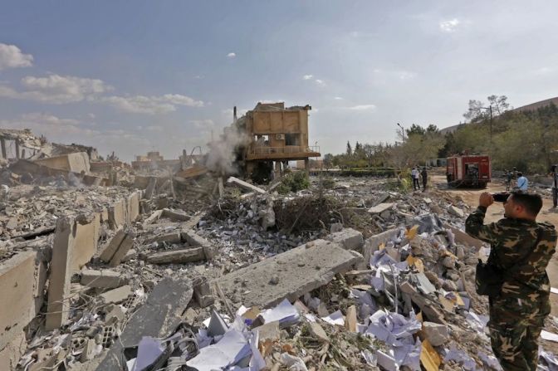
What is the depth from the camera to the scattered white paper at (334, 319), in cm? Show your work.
Opposite edges: (321, 318), (345, 318)
Physical size parallel to the image plane ~ 25.1 cm
Size in pixels = 345 - 321 = 24 px
Focal length ~ 320 px
Distance = focal length * physical size / size in pixels = 320 * 25.1 / 24 = 334.7 cm
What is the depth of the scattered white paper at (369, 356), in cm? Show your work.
Opposite edges: (364, 349), (374, 366)
Physical size parallel to the image plane ~ 17.1 cm
Size in pixels = sqrt((374 - 364)**2 + (366 - 349)**2) = 20 px
Distance = focal length * physical size / size in pixels = 320 * 17.1 / 20 = 273.6 cm
